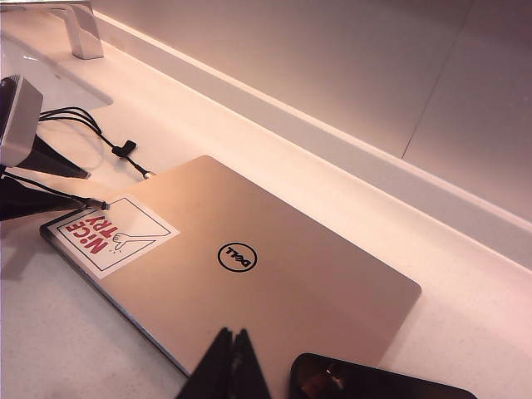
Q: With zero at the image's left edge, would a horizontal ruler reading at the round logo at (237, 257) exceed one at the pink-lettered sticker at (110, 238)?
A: yes
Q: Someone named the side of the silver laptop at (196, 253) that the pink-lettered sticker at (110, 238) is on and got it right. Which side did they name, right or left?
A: left
